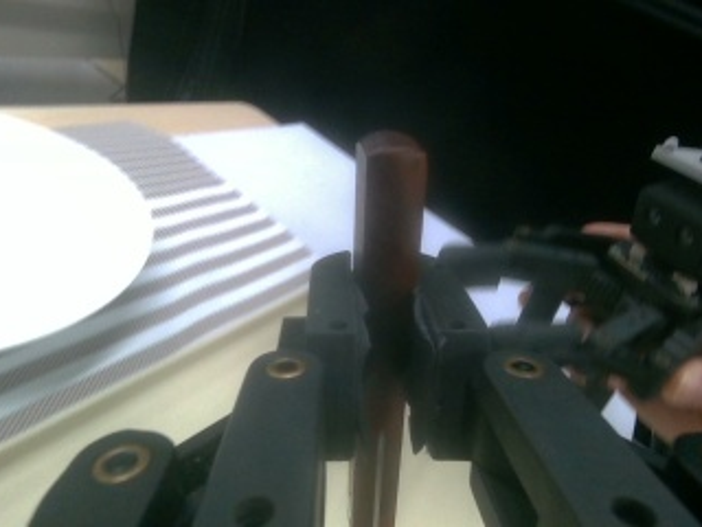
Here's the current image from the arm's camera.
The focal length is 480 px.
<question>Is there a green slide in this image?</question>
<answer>No</answer>
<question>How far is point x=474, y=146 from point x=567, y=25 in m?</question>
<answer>0.226</answer>
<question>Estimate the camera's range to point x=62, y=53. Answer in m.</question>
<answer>1.416</answer>
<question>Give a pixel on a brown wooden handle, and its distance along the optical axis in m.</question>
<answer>x=389, y=207, 0.086m</answer>
